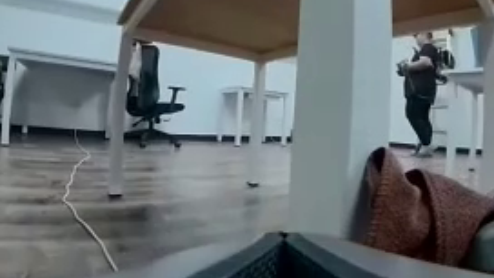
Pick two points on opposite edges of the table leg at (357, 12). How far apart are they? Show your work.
Actual span ≈ 6.4 cm
Endpoints: (300, 9), (390, 14)
Span in the image = √((390 - 300)² + (14 - 9)²) = 90 px
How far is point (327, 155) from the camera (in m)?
0.16
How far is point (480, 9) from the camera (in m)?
0.67
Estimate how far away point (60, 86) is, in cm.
247.7
